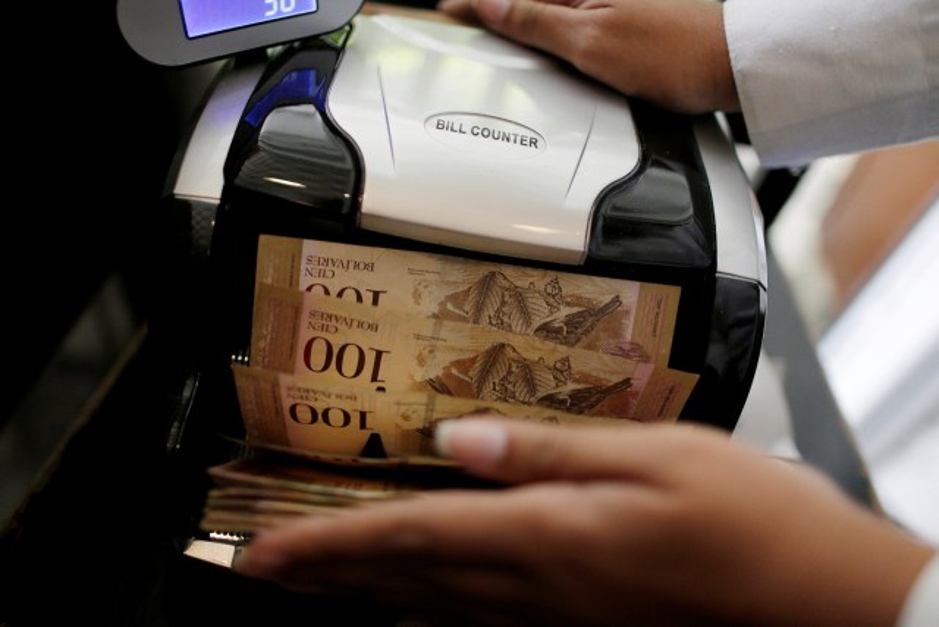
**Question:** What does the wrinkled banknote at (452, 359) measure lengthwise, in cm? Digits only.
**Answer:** 15.5

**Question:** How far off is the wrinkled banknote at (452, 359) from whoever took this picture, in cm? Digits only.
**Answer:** 35.3

